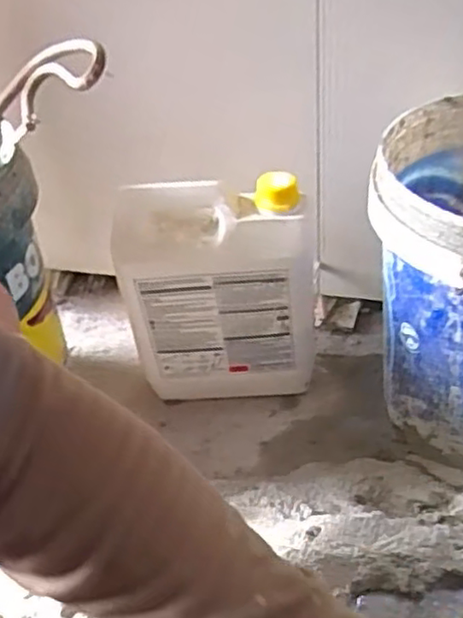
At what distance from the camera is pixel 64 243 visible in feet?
3.282

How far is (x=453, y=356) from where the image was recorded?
0.595 metres

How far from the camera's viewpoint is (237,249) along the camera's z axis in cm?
70.6

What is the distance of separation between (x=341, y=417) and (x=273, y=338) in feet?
0.422

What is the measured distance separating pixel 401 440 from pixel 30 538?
53.9 cm

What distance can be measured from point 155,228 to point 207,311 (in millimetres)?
100

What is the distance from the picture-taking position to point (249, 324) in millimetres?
755

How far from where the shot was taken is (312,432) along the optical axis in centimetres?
77.5

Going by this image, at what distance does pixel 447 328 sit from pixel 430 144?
232 mm

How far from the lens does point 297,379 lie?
804 mm

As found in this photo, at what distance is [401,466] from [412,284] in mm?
223

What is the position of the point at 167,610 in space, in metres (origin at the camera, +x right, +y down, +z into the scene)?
(-0.030, 0.136, 0.287)

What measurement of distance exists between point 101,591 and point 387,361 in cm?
47.8

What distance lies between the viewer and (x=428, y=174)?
0.733m

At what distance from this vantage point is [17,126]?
0.676 metres

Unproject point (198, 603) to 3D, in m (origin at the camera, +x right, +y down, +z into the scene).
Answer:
(-0.015, 0.131, 0.284)

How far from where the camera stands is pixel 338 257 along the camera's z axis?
35.62 inches

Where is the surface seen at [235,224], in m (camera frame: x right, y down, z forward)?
(0.007, -0.081, 0.706)
